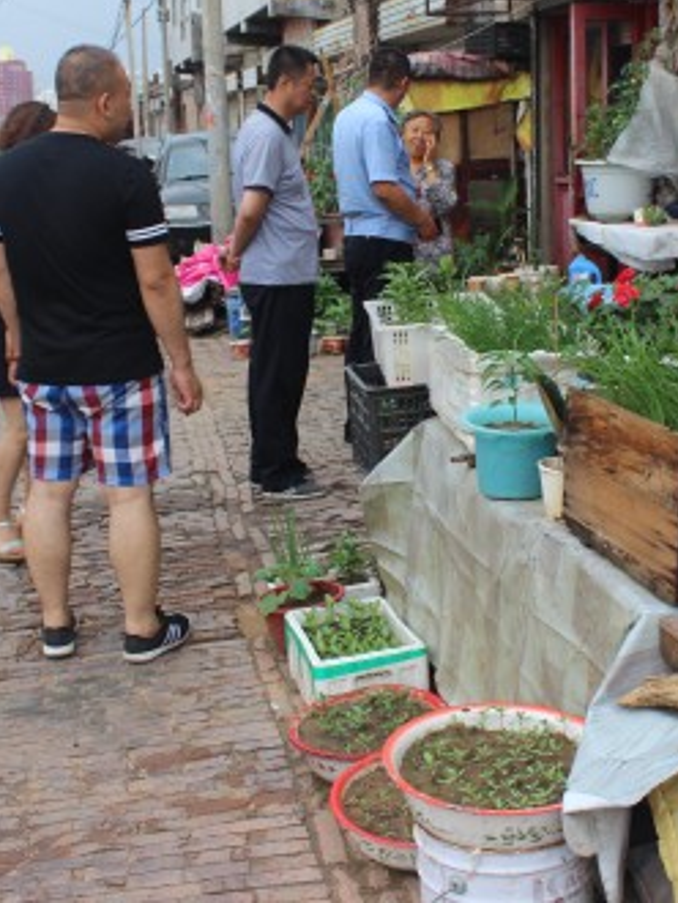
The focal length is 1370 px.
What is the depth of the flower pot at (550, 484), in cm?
361.3
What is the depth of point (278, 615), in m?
4.805
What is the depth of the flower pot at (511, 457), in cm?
385.7
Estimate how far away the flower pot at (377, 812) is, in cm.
326.2
